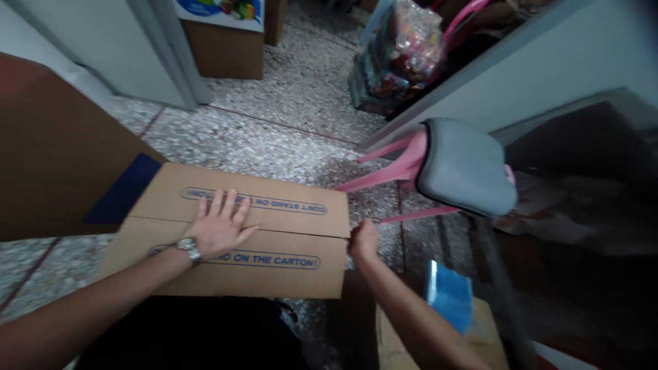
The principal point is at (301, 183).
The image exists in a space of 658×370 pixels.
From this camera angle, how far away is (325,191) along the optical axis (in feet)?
1.308

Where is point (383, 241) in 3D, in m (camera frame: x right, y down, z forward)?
(0.376, 0.351, 0.742)

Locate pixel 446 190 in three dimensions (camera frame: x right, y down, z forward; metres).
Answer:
(0.339, 0.022, 0.379)

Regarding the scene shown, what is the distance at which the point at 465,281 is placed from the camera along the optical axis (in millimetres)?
474

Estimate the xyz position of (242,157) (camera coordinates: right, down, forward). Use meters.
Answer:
(-0.255, -0.152, 0.705)

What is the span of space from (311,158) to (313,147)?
0.289 ft

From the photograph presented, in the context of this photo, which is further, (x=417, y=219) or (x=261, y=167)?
(x=417, y=219)

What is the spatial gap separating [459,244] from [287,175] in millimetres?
1044

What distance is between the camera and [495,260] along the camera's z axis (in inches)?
21.71

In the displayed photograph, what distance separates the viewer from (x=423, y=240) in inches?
32.00

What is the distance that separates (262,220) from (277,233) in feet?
0.158

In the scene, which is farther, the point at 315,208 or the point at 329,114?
the point at 329,114

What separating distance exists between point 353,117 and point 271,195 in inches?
36.59

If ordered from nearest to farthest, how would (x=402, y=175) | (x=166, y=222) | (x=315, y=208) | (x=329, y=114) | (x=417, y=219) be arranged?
(x=166, y=222) → (x=315, y=208) → (x=402, y=175) → (x=417, y=219) → (x=329, y=114)

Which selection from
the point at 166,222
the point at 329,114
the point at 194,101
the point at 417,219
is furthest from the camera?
the point at 329,114

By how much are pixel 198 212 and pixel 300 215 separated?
200mm

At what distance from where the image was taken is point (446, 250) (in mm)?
837

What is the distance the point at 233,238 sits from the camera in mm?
288

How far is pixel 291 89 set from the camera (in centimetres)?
92.2

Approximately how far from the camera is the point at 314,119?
0.896 m

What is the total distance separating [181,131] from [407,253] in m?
1.233

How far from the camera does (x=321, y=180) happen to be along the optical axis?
0.769 m

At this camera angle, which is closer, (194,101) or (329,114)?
(194,101)
